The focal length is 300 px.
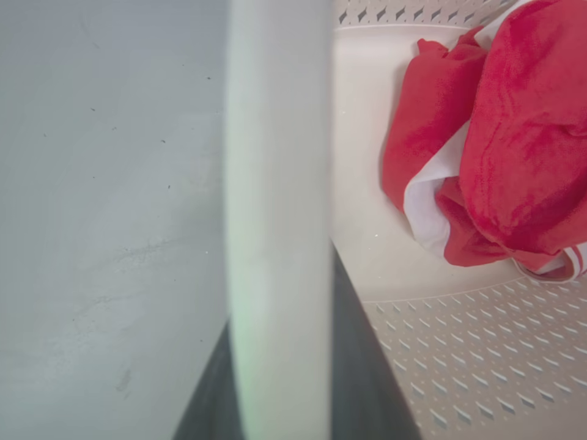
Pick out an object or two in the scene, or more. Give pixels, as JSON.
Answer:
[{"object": "white bar", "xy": [276, 184]}]

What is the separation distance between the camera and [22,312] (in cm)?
23.4

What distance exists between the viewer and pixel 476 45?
17.4 centimetres

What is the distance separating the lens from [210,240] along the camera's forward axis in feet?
0.781

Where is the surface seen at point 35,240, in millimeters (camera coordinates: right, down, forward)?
(-195, 16, 228)

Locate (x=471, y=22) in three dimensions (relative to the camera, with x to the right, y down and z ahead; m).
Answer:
(0.115, -0.128, 0.180)

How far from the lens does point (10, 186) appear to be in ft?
0.728

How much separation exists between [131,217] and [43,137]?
84mm

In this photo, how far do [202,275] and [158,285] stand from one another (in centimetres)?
3.5

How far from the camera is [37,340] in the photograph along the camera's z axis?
9.31 inches

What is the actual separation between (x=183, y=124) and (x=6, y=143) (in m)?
0.128

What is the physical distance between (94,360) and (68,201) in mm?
125

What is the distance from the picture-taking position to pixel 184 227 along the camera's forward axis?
237mm

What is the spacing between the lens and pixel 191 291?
240mm

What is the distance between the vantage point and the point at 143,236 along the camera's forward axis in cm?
23.6
